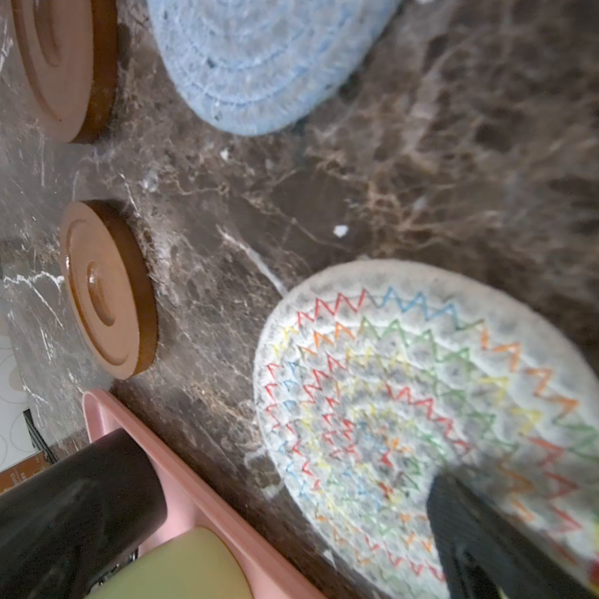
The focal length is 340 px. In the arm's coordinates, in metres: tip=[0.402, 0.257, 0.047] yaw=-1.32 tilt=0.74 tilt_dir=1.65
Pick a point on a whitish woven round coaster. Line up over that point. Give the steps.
Whitish woven round coaster: pixel (414, 377)
Going straight down, the gripper lands at: (327, 438)
Offset right in the image ≈ 0.025 m
Offset up in the image ≈ 0.032 m
Image right, in the arm's axes = (cos(yaw), sin(yaw)) = (cos(-1.32), sin(-1.32)) = (0.248, -0.969)
Image up, in the arm's axes = (-sin(yaw), cos(yaw)) = (0.969, 0.248)
Move = offset right × image right + offset up × image up = 0.025 × (0.248, -0.969) + 0.032 × (0.969, 0.248) = (0.037, -0.016) m
Goal = tip + move = (0.402, 0.257) + (0.037, -0.016) = (0.439, 0.241) m
Distance to move = √(0.037² + (-0.016)²) = 0.040 m
Lined up to begin with (within 0.02 m)? 0.040 ≥ 0.02, so no
